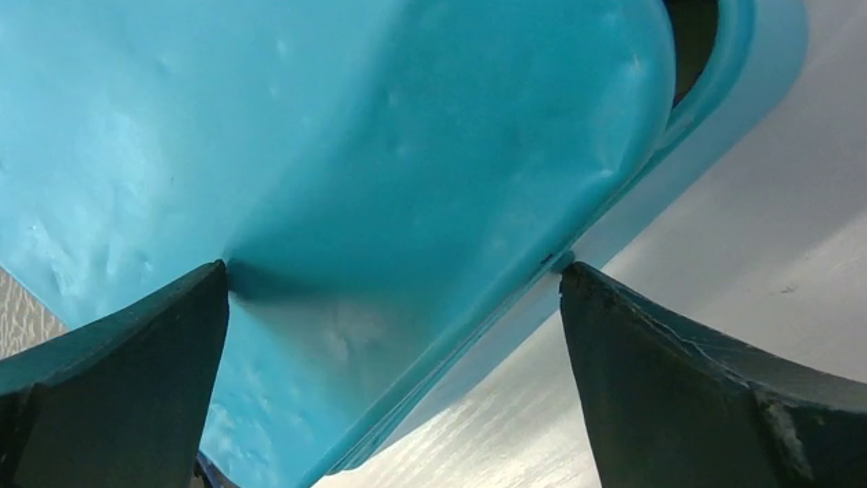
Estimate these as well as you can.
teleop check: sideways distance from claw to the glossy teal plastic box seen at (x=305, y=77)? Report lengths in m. left by 0.016
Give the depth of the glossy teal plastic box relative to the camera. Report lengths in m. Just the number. 0.111
